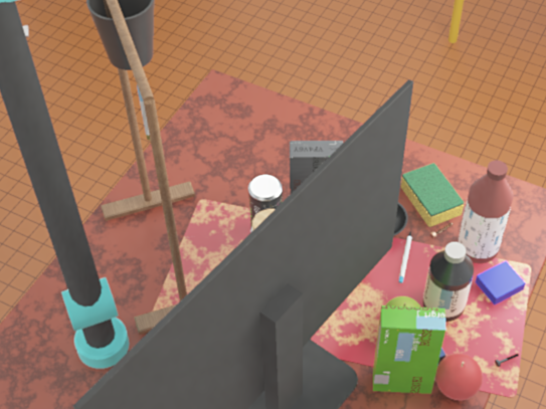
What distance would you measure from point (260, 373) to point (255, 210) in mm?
310

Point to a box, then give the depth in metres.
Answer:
(500, 282), 1.478 metres

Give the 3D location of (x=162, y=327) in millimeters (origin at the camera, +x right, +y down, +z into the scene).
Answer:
(-114, 127, 961)

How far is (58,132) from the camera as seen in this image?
2702 mm

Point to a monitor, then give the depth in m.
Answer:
(262, 314), 1.148 m

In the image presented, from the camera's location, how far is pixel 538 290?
2318 millimetres

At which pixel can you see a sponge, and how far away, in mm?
[431, 194], 1581 mm

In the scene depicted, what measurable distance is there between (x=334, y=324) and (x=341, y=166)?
0.407 m

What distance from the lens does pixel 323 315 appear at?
1356 millimetres

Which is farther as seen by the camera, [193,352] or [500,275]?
[500,275]

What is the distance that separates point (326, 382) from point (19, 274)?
1.240 meters

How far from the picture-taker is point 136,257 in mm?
1555

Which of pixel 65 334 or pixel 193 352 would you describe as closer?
pixel 193 352

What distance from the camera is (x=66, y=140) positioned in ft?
8.796

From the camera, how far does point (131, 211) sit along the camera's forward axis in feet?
5.262

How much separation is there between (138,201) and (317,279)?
471mm

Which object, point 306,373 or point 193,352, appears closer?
point 193,352

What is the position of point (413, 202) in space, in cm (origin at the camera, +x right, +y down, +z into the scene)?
(24.6, -0.3, 160.5)

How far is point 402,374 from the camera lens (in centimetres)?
134.1

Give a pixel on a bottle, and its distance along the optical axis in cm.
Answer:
(448,280), 137.8 cm

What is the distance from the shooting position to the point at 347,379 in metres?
1.389
